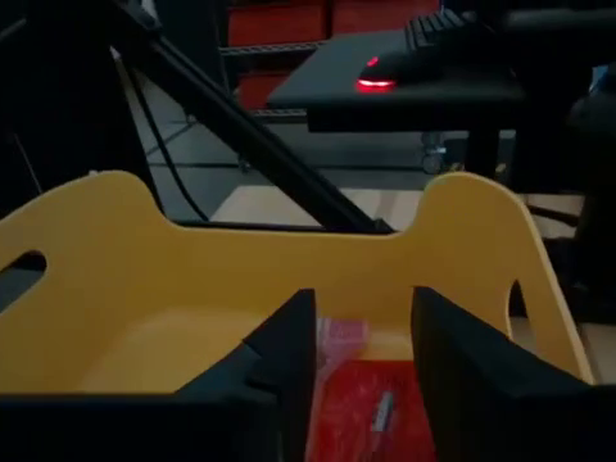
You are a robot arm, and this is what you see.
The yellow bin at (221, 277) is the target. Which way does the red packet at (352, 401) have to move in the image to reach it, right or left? left
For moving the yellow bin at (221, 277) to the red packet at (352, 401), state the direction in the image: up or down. down
